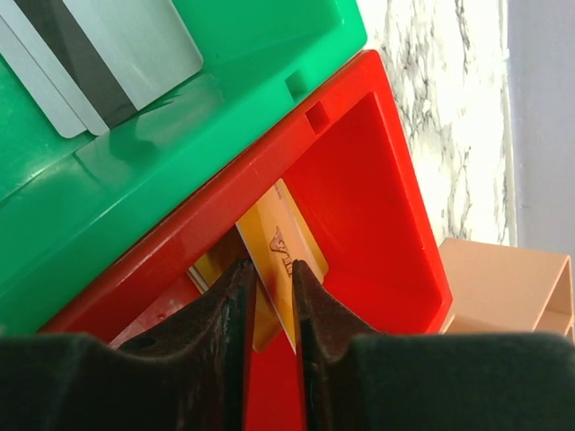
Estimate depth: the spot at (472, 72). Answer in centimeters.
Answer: Close to 33.2 cm.
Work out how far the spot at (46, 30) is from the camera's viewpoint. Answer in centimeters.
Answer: Estimated at 12.2 cm.
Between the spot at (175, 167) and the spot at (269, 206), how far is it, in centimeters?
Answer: I'd say 6.4 cm.
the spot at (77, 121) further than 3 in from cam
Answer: Yes
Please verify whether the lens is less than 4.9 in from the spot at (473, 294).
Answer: No
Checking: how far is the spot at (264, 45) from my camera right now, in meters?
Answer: 0.132 m, roughly.
